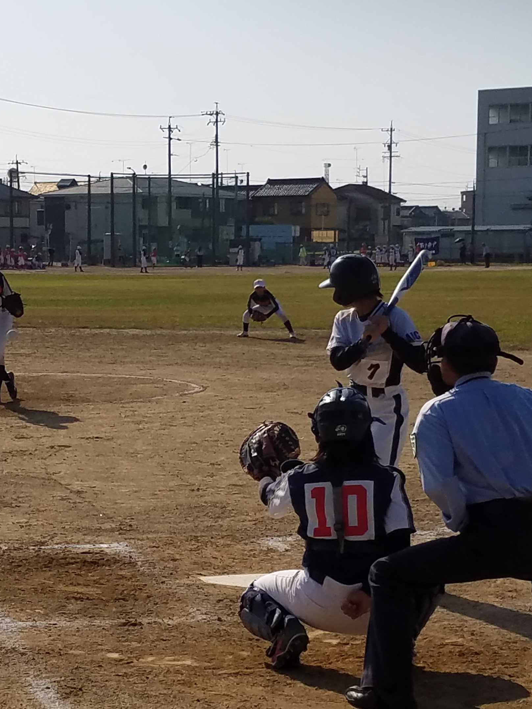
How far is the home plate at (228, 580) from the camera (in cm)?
679.3
